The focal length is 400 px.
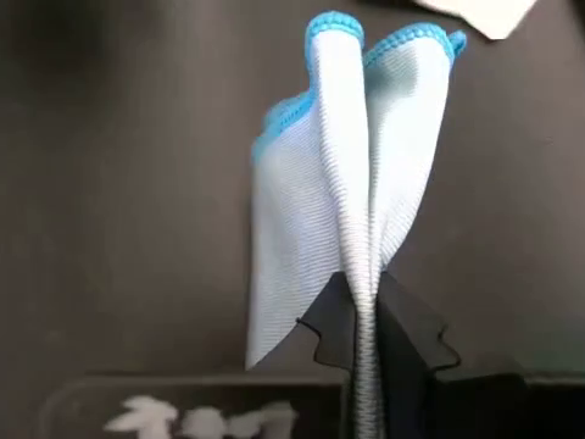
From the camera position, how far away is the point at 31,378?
0.636ft

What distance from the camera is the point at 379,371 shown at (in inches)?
3.31

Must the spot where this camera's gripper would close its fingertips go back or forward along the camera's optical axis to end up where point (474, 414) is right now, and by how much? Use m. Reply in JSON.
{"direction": "back", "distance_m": 0.066}

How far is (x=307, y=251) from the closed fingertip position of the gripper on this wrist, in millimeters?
22

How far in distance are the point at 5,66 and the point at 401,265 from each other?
0.252 m

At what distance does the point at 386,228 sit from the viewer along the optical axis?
105mm

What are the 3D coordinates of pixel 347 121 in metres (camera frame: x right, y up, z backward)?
(0.015, 0.027, -0.108)

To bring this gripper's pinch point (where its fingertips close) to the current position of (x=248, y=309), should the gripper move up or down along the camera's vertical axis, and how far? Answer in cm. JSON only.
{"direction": "down", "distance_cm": 2.9}

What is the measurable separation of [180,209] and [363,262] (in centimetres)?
15.3

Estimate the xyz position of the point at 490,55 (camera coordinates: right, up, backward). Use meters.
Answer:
(0.150, 0.124, -0.288)

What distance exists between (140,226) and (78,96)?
84mm

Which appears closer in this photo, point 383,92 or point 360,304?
point 360,304

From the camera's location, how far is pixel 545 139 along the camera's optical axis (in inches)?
10.87

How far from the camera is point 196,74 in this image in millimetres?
248

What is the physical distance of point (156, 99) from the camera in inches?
9.43

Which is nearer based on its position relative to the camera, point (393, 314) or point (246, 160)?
point (393, 314)

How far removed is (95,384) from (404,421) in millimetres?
54

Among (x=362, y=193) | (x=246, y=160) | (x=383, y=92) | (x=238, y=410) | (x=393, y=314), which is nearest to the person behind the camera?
(x=238, y=410)

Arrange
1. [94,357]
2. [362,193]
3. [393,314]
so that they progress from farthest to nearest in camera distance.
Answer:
[94,357] > [362,193] > [393,314]

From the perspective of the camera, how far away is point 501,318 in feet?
0.772

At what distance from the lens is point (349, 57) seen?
0.116 m

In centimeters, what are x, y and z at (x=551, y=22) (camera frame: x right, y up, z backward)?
(21.2, 16.1, -30.7)

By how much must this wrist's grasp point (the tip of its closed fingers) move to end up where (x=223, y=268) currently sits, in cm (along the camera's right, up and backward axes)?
(-5.6, -0.8, -11.2)

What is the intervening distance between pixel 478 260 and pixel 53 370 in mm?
242

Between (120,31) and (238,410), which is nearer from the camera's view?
(238,410)

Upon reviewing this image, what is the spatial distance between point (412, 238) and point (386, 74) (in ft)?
0.445

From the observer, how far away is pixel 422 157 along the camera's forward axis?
0.117 m
